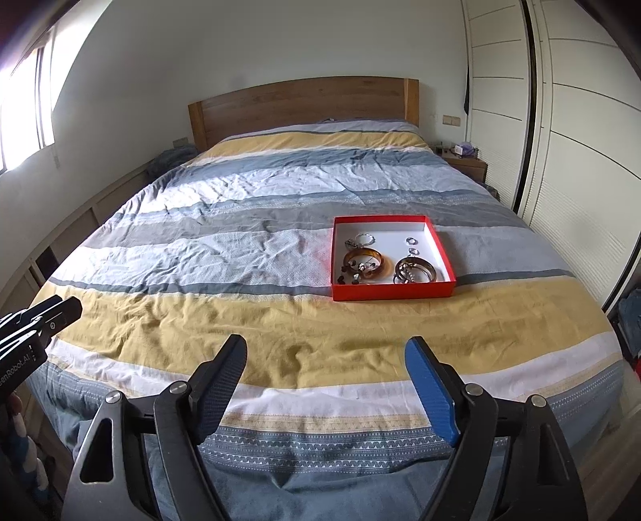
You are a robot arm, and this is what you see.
Going straight from the striped duvet near (200,321) to the red tray near (394,289) covers 0.32 m.
The spot at pixel (327,188) is farther from the camera than the spot at pixel (261,358) by 0.47 m.
Looking through the camera, the red tray near (394,289) is about 0.37 m away.
The Euclidean distance from the spot at pixel (261,358) to the spot at pixel (371,411) measures 0.16 m.
The camera sees the spot at pixel (140,134) at a depth of 1.40 m.
The distance from the camera to the striped duvet near (200,321) comes out to 0.37 m.
The depth at the spot at pixel (472,299) is 0.36 m.
